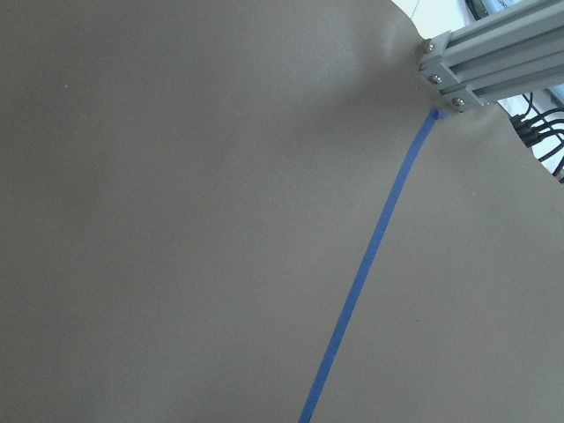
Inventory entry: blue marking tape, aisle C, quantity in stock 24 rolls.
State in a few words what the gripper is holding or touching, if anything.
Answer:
Nothing; no gripper is visible
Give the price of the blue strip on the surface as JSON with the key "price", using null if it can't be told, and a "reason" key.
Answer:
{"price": null, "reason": "The price can't be told from the photo."}
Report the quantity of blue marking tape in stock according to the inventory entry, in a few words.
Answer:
24 rolls
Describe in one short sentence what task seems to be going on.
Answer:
No task is evident, as the view shows mostly a bare surface.
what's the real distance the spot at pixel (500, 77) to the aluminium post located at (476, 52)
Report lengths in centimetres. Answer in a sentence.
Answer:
Measured in 3D, the distance from the spot at pixel (500, 77) to the aluminium post located at (476, 52) is 3.0 cm.
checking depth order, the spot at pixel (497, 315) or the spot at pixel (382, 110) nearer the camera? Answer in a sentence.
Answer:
Of the spot at pixel (497, 315) and the spot at pixel (382, 110), the lower depth value goes to the spot at pixel (382, 110).
